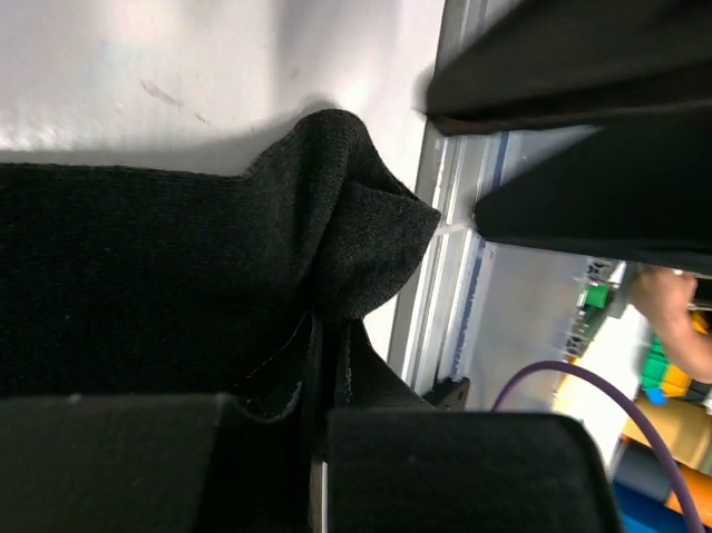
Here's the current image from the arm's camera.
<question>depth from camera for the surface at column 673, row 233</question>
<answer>0.088m from the camera.</answer>
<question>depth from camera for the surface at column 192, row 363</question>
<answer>0.116m from the camera.</answer>
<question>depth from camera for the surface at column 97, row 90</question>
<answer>0.084m from the camera.</answer>
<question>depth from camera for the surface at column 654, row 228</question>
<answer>0.090m from the camera.</answer>
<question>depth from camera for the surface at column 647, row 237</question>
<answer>0.090m from the camera.</answer>
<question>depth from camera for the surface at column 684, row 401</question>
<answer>1.888m from the camera.</answer>
